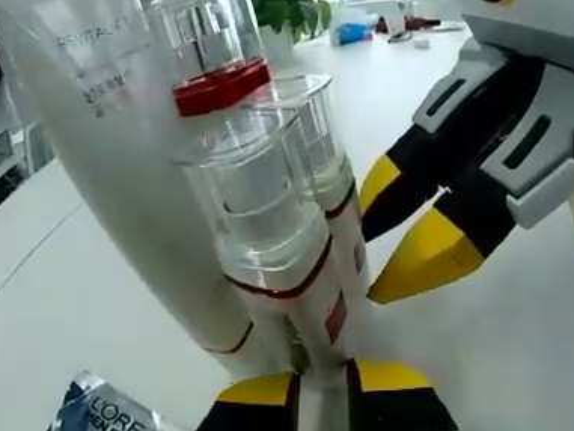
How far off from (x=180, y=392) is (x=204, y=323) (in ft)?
0.233

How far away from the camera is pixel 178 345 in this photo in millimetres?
178

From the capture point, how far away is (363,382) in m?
0.084

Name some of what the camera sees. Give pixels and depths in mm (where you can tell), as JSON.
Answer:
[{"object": "red-collared bottle", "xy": [213, 42], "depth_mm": 104}, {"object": "white table", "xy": [20, 306]}, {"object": "tall white tube", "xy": [88, 110], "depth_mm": 67}]

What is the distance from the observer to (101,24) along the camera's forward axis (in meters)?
0.069

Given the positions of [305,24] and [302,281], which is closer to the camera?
[302,281]

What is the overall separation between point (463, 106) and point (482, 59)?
0.100 ft

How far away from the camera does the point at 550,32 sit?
0.227ft

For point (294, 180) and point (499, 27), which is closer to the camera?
point (294, 180)

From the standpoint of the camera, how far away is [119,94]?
0.077 meters

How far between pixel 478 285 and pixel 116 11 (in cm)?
21.0

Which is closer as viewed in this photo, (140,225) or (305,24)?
(140,225)

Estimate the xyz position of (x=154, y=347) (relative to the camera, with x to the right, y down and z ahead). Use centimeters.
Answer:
(-8.6, 8.3, 18.0)

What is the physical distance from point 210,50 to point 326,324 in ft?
0.339

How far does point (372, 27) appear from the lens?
3.716 ft

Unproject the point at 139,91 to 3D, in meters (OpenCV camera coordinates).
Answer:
(-0.045, -0.037, 0.084)

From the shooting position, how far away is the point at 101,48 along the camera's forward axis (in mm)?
70

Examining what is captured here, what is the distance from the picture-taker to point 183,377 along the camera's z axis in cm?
15.9
